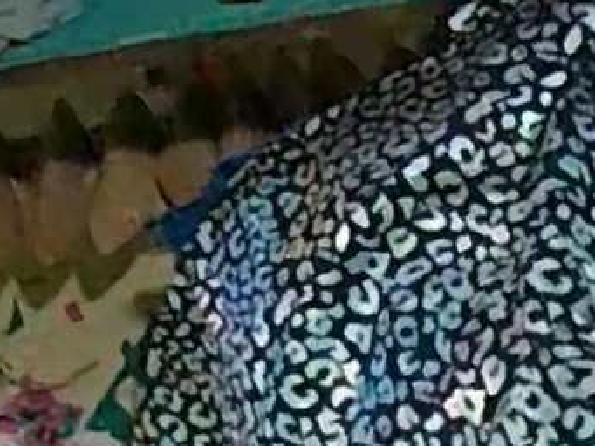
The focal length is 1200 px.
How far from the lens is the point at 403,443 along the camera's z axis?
0.932 metres

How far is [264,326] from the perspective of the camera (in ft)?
3.548

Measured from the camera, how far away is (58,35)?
115.2 centimetres

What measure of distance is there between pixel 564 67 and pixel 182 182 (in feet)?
2.151

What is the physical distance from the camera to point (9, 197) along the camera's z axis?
5.147 ft

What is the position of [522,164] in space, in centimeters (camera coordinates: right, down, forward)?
(18.1, -4.7, 96.0)

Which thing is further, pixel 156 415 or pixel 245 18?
pixel 156 415

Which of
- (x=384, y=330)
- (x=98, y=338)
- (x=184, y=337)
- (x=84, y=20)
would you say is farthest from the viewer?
(x=98, y=338)

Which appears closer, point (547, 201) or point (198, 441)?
point (547, 201)

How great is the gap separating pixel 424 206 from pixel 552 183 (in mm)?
147

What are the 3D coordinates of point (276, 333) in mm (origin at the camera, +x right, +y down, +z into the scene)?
(-18, 98, 1068)

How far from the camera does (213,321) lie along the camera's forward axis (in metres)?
1.243

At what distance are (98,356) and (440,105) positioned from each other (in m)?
0.794

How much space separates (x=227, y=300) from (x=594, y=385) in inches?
17.91

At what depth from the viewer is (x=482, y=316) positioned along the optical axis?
0.916 metres

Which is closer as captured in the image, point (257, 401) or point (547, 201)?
point (547, 201)

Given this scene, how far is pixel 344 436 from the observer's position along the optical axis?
1.013 meters

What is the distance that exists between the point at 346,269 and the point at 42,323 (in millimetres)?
795

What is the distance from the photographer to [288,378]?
3.448 ft

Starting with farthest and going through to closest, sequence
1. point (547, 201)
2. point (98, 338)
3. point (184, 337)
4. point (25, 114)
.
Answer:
1. point (98, 338)
2. point (25, 114)
3. point (184, 337)
4. point (547, 201)

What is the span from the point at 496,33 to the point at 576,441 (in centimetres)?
40.5

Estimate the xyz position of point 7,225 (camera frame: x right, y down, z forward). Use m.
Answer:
(-0.379, 0.003, 1.587)

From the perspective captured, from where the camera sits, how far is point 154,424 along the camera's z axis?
52.96 inches
